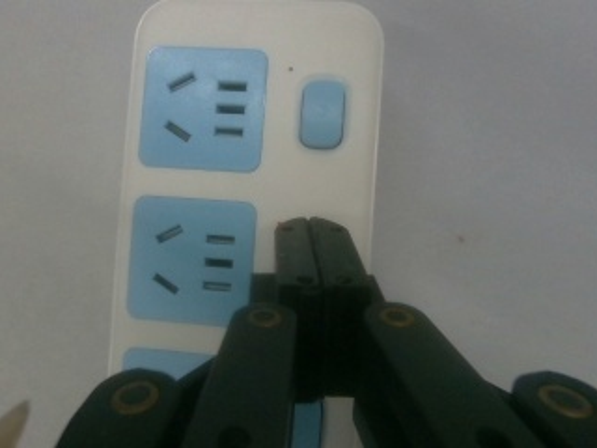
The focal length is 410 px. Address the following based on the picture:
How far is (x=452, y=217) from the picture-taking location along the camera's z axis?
0.456ft

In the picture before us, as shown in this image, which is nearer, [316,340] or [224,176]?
[316,340]

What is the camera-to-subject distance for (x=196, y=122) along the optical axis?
0.108m

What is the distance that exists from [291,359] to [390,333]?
0.058 ft

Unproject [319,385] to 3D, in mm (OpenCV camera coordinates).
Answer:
(4, 31, 79)

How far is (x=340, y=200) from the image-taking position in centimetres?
10.5

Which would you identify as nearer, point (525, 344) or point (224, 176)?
point (224, 176)

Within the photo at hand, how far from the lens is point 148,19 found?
4.41 inches

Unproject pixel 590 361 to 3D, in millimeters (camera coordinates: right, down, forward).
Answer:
(96, 45, 139)

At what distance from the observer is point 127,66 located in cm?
13.9

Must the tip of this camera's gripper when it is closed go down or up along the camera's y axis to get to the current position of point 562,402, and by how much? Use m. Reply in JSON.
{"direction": "down", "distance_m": 0.018}

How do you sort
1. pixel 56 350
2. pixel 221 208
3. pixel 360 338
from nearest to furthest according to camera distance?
pixel 360 338 → pixel 221 208 → pixel 56 350

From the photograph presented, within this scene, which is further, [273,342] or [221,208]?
[221,208]

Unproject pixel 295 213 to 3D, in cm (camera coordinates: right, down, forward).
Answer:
(-0.1, -0.3, 10.6)

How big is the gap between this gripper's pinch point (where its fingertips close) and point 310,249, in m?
0.030

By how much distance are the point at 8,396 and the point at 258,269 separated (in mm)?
111

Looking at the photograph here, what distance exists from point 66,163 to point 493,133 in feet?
0.484

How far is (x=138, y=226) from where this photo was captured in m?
0.109

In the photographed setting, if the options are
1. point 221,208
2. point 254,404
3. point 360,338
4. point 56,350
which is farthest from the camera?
point 56,350

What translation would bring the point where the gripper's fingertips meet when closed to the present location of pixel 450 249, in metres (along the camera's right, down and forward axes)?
(0.049, 0.002, 0.026)

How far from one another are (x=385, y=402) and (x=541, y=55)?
13.1 centimetres

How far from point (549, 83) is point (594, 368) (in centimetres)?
9.5

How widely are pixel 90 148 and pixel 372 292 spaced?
0.114m

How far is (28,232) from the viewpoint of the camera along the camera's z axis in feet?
0.454

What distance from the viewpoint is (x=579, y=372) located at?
139 millimetres

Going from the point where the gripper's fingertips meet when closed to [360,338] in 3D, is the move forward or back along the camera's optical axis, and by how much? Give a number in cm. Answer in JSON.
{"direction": "back", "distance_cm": 4.0}

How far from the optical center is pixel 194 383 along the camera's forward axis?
0.063m
